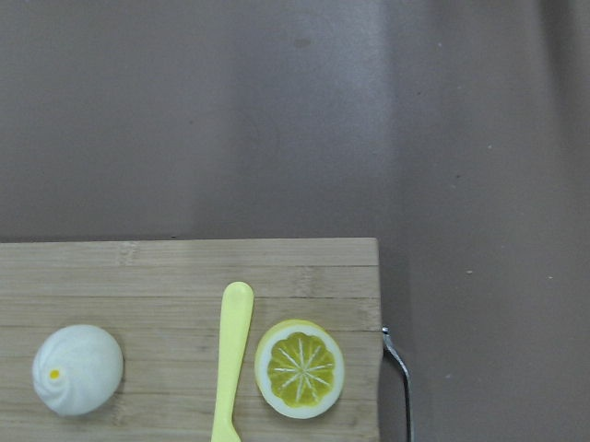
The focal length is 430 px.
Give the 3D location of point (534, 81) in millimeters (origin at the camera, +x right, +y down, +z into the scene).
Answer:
(184, -107, 328)

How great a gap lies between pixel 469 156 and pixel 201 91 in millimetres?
222

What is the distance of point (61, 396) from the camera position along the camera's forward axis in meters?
0.276

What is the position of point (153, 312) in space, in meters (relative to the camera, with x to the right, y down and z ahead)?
(-0.105, 0.068, 0.312)

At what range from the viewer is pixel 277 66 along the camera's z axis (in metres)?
0.353

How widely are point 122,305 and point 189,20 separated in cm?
24.5

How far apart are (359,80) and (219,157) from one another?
129 mm

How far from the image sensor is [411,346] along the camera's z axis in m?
0.305

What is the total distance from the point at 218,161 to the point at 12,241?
184mm

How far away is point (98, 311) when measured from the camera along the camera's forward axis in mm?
317

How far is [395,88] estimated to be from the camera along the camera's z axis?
1.112 feet

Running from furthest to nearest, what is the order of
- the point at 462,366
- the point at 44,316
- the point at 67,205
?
the point at 67,205 → the point at 44,316 → the point at 462,366

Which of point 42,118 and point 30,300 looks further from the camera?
point 42,118

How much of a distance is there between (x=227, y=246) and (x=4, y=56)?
27.9 cm

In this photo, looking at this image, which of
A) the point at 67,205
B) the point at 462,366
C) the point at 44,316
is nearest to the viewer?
the point at 462,366

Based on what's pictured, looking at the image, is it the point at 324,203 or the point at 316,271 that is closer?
the point at 316,271

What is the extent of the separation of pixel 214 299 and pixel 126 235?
0.312ft

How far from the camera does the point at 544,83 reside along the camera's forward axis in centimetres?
32.7

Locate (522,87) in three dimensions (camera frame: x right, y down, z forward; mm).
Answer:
(174, -103, 328)

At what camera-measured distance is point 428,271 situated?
0.313m

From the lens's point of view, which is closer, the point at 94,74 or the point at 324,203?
the point at 324,203

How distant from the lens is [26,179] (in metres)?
0.360

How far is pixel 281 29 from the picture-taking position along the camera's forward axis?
359 mm
